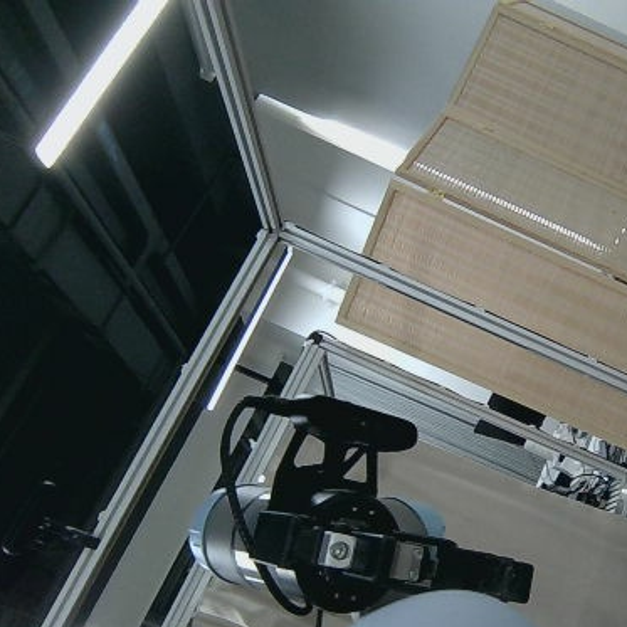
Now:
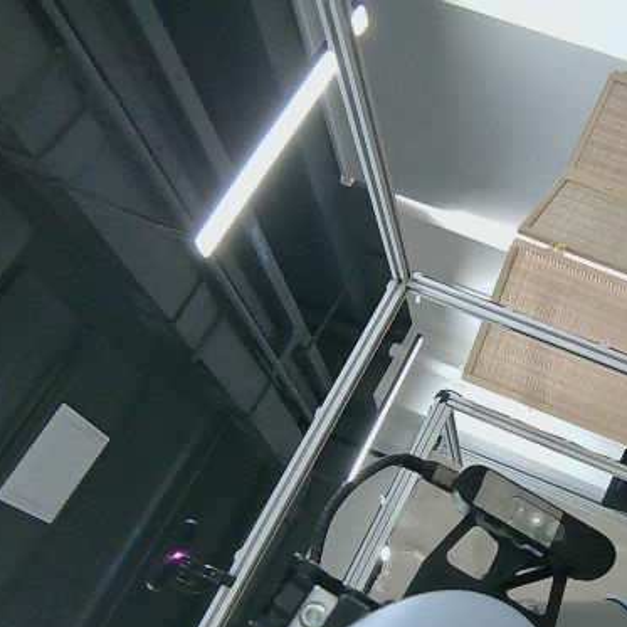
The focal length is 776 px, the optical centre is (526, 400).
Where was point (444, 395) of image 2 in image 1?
[317, 337]
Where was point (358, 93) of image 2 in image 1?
[229, 50]
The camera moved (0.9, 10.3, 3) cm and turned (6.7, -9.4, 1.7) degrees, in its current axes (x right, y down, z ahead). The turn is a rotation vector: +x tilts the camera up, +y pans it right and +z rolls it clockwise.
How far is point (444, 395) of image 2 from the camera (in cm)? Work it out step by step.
In image 1: (317, 337)
Lens distortion: small
Without the rotation = (317, 337) rotated by (-6.7, 9.4, -1.7) degrees = (449, 433)
Parallax in y = 433 − 395 = 38 px
Pixels from centre = 433 − 400 = 33 px
Depth = (focal length × move down − pixels from centre × move ahead) / parallax = (776 × 10.3 − 33 × 3) / 38 = (7992.8 − 99) / 38 = 7893.8 / 38 = 207.7 cm
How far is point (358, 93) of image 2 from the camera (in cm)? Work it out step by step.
In image 1: (229, 50)
Lens distortion: small
Without the rotation = (229, 50) rotated by (-6.7, 9.4, -1.7) degrees = (369, 174)
Parallax in y = 174 − 93 = 81 px
Pixels from centre = 174 − 400 = -226 px
Depth = (focal length × move down − pixels from centre × move ahead) / parallax = (776 × 10.3 − (-226) × 3) / 81 = (7992.8 − (-678)) / 81 = 8670.8 / 81 = 107.0 cm
